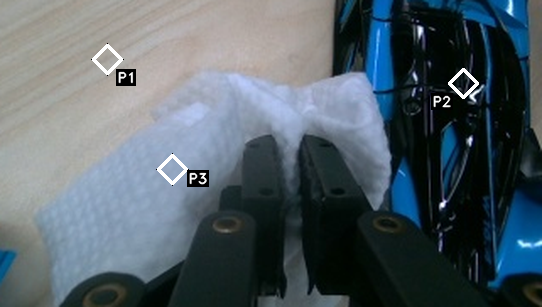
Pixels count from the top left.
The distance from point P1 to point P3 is 5.1 centimeters.
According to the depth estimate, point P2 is 10.5 centimeters from the camera.
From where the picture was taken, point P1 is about 11.1 centimeters away.
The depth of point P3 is 8.4 centimeters.
